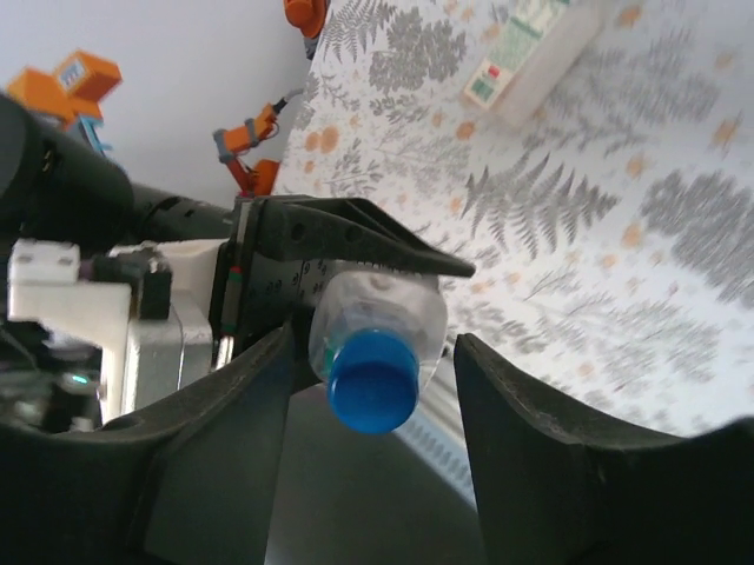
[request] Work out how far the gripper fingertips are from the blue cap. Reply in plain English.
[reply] From the fingertips, the distance to the blue cap comes to 14 mm.
